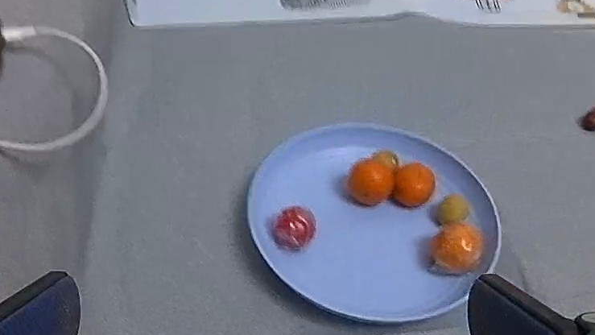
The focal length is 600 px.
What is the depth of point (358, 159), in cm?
51.8
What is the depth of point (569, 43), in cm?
68.7
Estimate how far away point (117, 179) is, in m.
0.497
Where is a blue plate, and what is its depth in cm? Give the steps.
Pixel: (365, 266)
Edge pixels: (251, 183), (493, 263)
Span in the image = √((493 - 251)² + (263 - 183)²) = 255 px
Actual span ≈ 20.0 cm
Distance from the camera = focal length × actual span / span in the image = 600 × 20.0 / 255 = 47.1 cm
